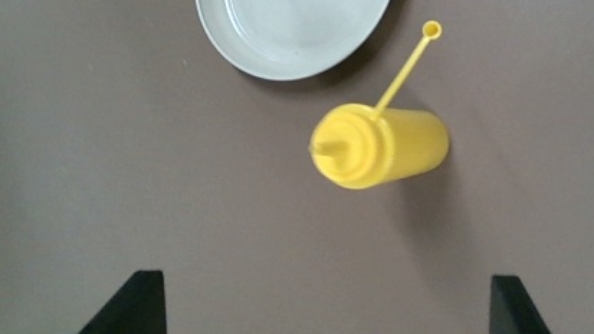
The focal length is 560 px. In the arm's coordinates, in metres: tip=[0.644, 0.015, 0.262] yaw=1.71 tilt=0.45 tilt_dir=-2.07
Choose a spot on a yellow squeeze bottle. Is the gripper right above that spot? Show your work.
Yellow squeeze bottle: at (363, 146)
Spot straight below the gripper: (483, 214)
Gap right in the picture ≈ -0.037 m
Gap up in the picture ≈ 0.047 m
Picture right, in the arm's axes = (cos(yaw), sin(yaw)) = (cos(1.71), sin(1.71)) = (-0.139, 0.990)
Picture up, in the arm's axes = (-sin(yaw), cos(yaw)) = (-0.990, -0.139)
Move = gap right * picture right + gap up * picture up = -0.037 * (-0.139, 0.990) + 0.047 * (-0.990, -0.139) = (-0.041, -0.043) m
Target = tip + move = (0.644, 0.015) + (-0.041, -0.043) = (0.603, -0.028) m
Distance to move = sqrt((-0.041)^2 + (-0.043)^2) = 0.059 m
Lined up (within 0.02 m)? 0.059 >= 0.02, so no
